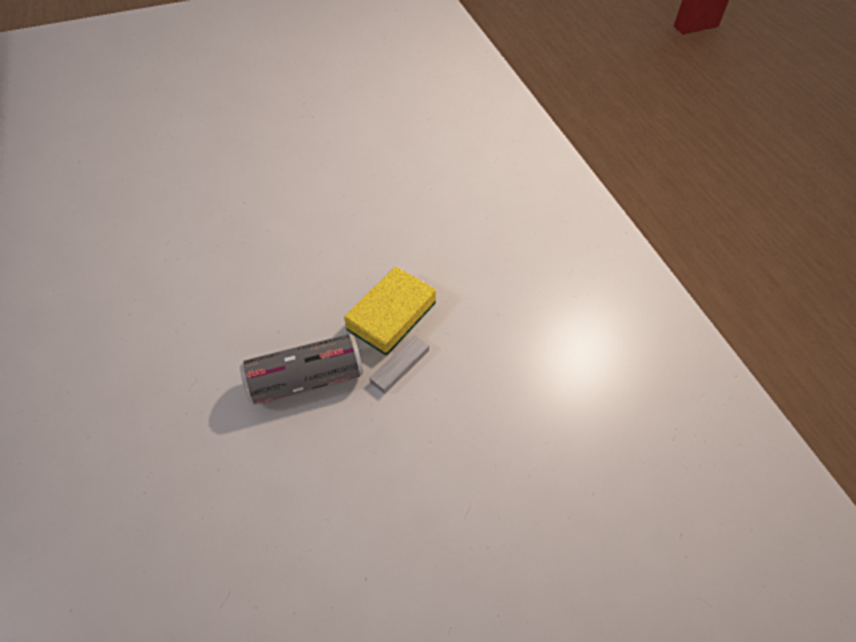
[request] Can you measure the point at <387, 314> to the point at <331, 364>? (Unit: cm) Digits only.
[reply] 10
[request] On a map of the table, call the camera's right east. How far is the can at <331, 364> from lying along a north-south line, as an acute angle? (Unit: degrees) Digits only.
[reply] 73
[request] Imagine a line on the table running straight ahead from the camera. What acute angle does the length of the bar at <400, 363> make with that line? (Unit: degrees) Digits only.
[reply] 41
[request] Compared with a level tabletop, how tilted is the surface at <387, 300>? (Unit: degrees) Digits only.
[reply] 0
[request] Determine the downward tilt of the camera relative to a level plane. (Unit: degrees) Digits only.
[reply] 54
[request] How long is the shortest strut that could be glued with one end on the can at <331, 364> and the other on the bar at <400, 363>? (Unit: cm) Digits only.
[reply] 1
